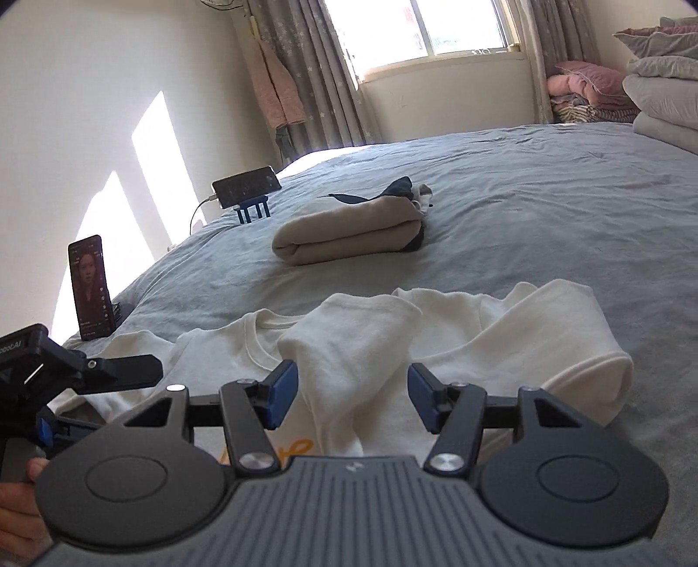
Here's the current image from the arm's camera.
Q1. Determine whether the folded beige garment at (349, 227) is positioned at a distance of less than 60 cm from the camera.
(A) Yes
(B) No
A1. A

Q2. Please tell me the depth of the point at (84, 209) as seen from the camera.
(A) 90.7 cm
(B) 44.8 cm
A2. A

Q3. Let me know the depth of the point at (383, 205).
(A) 23.4 cm
(B) 34.6 cm
A3. B

Q4. Which one is more in the foreground, the point at (282, 384) or the point at (450, 438)?
(A) the point at (282, 384)
(B) the point at (450, 438)
A4. B

Q5. Where along the depth axis is the point at (277, 411), counting from the camera?
(A) 9.9 cm
(B) 16.7 cm
A5. A

